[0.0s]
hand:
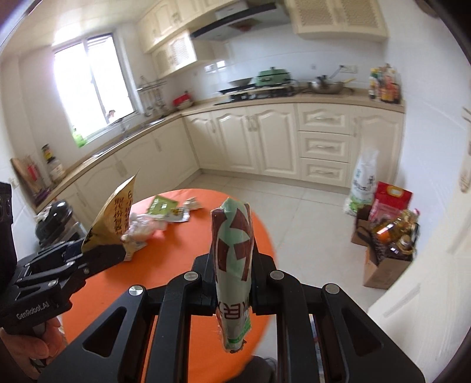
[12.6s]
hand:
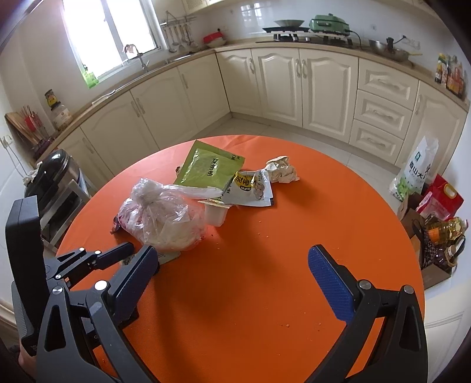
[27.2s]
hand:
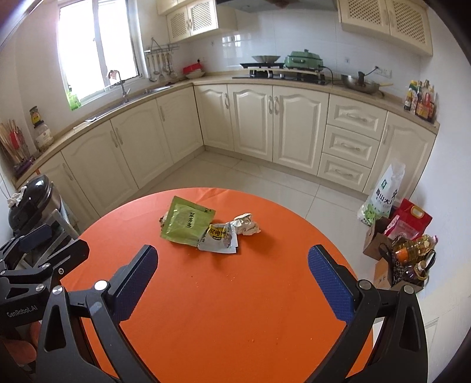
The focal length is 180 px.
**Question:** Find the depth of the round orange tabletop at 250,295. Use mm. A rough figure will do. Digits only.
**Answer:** 215

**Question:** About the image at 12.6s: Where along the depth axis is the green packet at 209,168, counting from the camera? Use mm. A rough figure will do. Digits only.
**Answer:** 243

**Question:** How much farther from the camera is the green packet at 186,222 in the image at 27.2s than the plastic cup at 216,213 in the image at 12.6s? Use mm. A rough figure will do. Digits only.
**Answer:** 100

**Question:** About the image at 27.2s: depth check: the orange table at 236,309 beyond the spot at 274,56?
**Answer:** no

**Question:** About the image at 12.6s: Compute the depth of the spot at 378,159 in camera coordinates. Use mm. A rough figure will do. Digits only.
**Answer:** 1026

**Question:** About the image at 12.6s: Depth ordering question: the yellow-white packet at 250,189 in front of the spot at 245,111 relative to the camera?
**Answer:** yes

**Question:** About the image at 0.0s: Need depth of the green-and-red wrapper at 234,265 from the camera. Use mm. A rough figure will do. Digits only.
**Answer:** 67

